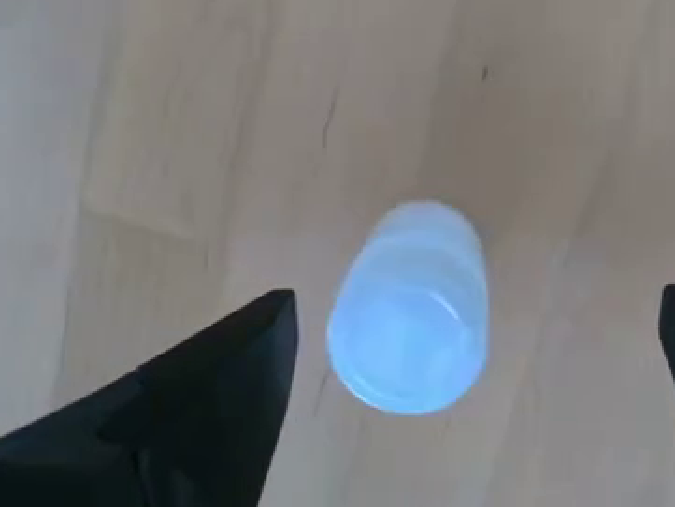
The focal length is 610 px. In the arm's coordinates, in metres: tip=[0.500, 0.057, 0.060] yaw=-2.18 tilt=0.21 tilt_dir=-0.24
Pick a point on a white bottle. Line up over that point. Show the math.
White bottle: pixel (408, 330)
Spot straight below the gripper: (482, 293)
Error right in the picture ≈ -0.014 m
Error up in the picture ≈ -0.005 m
Picture right, in the arm's axes = (cos(yaw), sin(yaw)) = (cos(-2.18), sin(-2.18)) = (-0.572, -0.820)
Picture up, in the arm's axes = (-sin(yaw), cos(yaw)) = (0.820, -0.572)
Move = error right · picture right + error up · picture up = -0.014 · (-0.572, -0.820) + (-0.005) · (0.820, -0.572) = (0.004, 0.014) m
Target = tip + move = (0.500, 0.057) + (0.004, 0.014) = (0.504, 0.071) m
Distance to move = √(0.004² + 0.014²) = 0.015 m
Lined up before the move (within 0.02 m)? 0.015 < 0.02, so yes
